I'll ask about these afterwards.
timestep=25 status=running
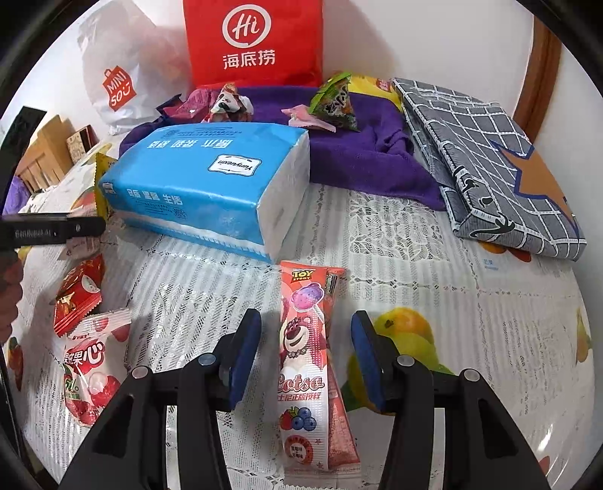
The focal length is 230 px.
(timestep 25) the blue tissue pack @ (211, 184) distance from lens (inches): 4
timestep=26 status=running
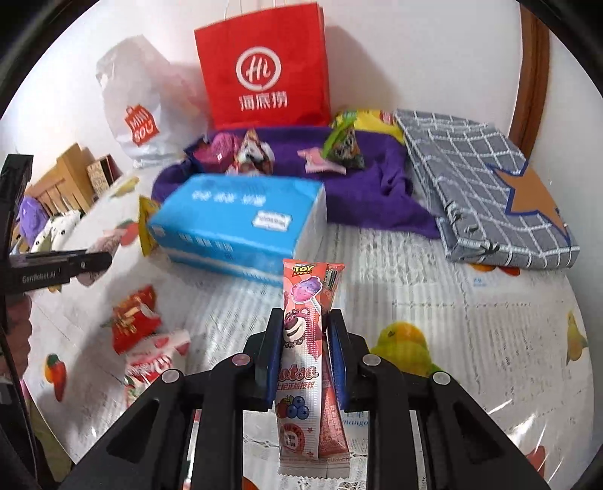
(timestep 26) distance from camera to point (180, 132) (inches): 15
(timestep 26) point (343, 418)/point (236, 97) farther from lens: point (236, 97)
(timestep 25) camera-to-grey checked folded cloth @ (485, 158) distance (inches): 8
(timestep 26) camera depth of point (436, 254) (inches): 8
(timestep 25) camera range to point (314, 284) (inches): 4
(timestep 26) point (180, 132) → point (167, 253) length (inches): 13
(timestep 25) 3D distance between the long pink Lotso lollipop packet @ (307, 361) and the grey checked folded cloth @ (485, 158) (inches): 12
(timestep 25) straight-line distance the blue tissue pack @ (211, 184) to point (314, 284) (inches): 3
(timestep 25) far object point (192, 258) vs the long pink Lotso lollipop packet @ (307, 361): point (192, 258)
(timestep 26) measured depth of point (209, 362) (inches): 6
